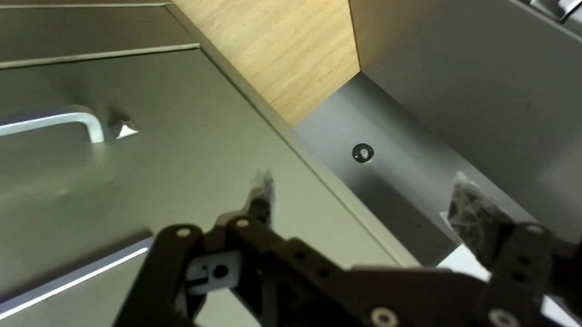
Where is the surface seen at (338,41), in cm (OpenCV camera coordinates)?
(9.3, -25.8, 70.0)

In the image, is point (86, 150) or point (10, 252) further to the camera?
point (86, 150)

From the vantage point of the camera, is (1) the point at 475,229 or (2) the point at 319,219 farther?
(2) the point at 319,219

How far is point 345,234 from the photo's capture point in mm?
261

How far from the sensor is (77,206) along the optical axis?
204mm

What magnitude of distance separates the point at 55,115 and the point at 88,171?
4.0 cm

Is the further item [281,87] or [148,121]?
[281,87]

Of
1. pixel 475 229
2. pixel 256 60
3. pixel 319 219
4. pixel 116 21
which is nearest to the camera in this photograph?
pixel 475 229

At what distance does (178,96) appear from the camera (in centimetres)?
30.6

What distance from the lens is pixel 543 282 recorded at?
8.4cm

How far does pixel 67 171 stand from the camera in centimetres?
21.7

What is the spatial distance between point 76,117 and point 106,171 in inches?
1.55

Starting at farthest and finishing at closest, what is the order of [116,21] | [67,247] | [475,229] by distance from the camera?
[116,21], [67,247], [475,229]

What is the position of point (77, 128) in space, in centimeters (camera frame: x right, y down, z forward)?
(-15.7, -2.6, 24.3)

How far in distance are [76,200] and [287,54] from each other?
490 millimetres

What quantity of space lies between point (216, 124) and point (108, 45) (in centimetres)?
13.3

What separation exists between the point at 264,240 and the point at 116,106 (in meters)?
0.226

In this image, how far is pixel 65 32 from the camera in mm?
307

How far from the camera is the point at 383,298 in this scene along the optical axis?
7.5 centimetres

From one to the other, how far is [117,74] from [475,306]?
31.6 cm

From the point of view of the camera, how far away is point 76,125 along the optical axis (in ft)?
0.801

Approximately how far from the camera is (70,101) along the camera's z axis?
0.842 ft

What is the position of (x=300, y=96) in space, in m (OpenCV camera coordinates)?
(0.017, -0.153, 0.755)
